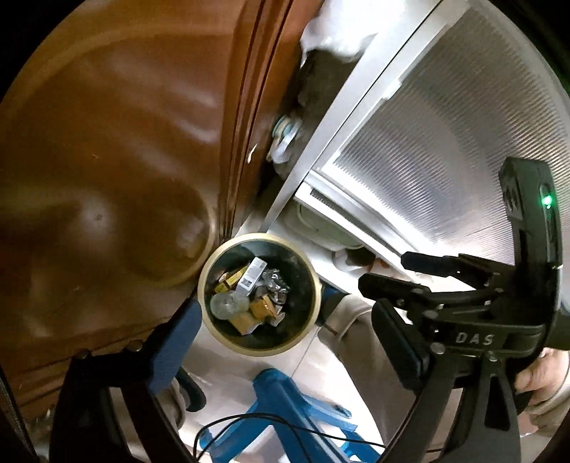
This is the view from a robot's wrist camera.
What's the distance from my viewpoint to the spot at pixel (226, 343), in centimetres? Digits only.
35.0

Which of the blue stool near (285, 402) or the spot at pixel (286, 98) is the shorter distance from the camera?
spot at pixel (286, 98)

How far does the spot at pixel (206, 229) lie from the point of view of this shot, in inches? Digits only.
11.3

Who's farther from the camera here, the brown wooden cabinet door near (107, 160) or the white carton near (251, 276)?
white carton

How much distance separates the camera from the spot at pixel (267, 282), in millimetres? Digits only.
539

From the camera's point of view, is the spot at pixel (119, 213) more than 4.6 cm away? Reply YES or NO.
YES

